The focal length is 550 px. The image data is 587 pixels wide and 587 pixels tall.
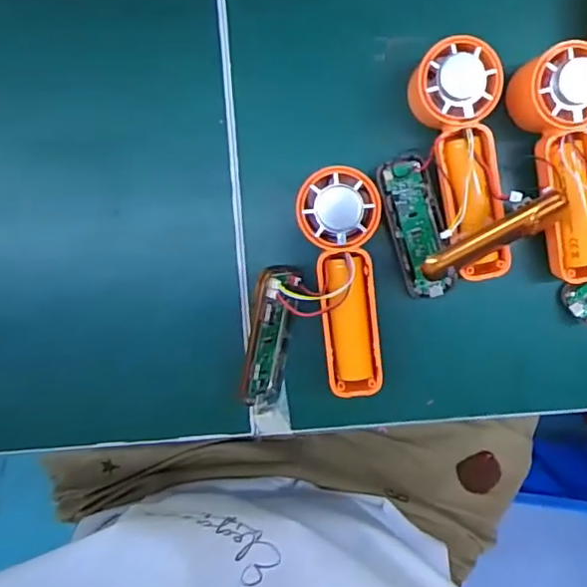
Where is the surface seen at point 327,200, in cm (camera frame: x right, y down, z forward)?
(1.8, -4.8, 28.6)

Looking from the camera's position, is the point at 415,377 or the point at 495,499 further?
the point at 495,499

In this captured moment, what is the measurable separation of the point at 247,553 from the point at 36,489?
0.303m

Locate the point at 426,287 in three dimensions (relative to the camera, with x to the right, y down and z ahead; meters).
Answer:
(0.080, -0.004, 0.327)

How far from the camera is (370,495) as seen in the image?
0.454m

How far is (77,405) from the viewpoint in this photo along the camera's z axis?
591mm

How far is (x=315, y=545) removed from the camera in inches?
13.06

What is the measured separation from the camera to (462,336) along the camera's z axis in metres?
0.351

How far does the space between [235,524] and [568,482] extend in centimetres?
68.8

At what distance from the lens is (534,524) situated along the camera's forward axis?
2.626ft

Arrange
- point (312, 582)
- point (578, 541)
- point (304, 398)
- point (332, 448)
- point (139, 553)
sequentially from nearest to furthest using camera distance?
point (139, 553)
point (312, 582)
point (304, 398)
point (332, 448)
point (578, 541)

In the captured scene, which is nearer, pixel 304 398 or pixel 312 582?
pixel 312 582

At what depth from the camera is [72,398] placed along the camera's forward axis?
59.3 cm

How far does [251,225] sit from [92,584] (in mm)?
197

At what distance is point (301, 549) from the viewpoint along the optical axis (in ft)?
1.058

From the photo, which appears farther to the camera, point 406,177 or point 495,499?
point 495,499

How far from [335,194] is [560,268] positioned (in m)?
0.139

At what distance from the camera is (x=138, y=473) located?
1.619ft

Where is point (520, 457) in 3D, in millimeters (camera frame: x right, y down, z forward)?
(214, 154, 506)

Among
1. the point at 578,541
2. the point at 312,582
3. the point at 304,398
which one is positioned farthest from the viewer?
the point at 578,541

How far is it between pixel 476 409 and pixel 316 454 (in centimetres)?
16.6

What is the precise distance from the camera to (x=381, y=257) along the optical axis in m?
0.331

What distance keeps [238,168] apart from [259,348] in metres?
0.107
